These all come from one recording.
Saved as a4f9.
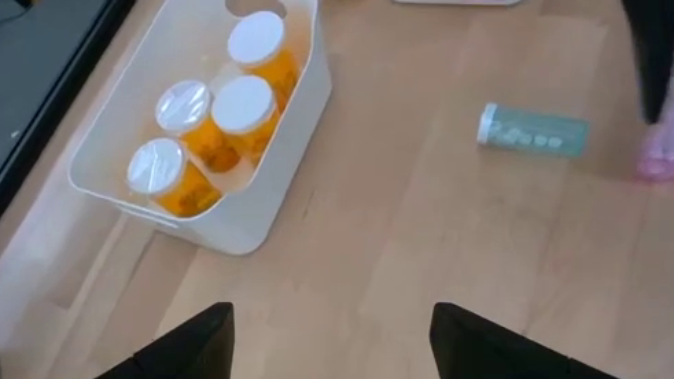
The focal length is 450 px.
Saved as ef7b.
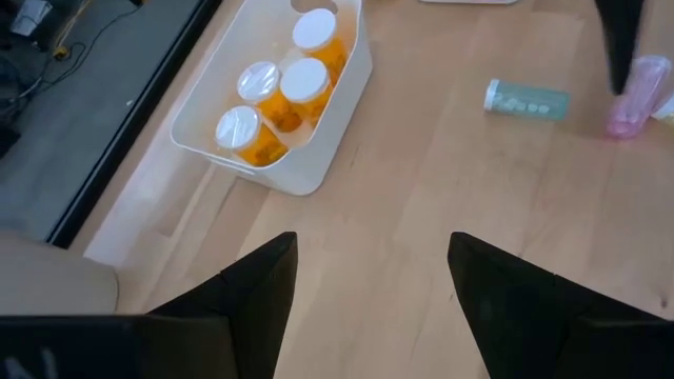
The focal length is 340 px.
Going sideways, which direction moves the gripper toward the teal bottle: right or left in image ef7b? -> right
